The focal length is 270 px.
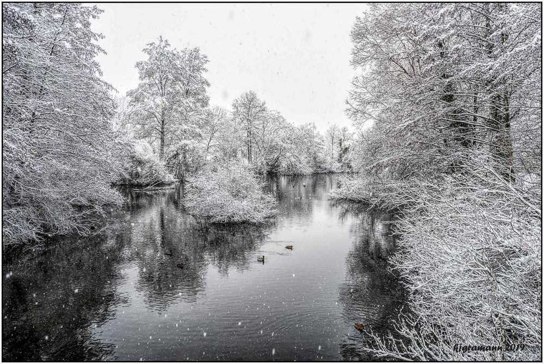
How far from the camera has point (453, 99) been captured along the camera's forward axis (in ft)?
29.2

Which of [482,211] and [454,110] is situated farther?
[454,110]

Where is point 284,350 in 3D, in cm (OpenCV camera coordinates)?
(21, 290, 460)

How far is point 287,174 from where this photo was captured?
41.8 m

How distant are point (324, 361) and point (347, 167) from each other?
133 ft

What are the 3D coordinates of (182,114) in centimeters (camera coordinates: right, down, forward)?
(-858, -650, 2572)

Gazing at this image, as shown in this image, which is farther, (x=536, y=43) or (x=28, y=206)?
(x=28, y=206)

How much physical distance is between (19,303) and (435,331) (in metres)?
8.04

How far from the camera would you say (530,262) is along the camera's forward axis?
3.49 meters

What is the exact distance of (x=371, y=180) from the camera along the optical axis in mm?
12852

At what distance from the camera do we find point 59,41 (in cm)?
978

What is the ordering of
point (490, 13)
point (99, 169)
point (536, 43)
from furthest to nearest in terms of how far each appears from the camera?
1. point (99, 169)
2. point (490, 13)
3. point (536, 43)

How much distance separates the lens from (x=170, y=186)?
87.9 feet

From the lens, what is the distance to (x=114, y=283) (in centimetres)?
687

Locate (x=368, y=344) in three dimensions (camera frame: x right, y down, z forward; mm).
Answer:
(1719, 2917, 4801)

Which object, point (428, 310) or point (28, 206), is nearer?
point (428, 310)

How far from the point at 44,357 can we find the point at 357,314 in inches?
222

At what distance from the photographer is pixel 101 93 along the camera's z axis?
11.3 m

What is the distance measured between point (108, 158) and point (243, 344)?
30.6 feet

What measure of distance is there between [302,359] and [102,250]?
26.0 feet

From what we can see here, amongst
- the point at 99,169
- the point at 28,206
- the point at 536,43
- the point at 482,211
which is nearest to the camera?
the point at 482,211

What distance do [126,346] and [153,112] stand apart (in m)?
23.4

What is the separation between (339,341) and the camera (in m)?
4.89
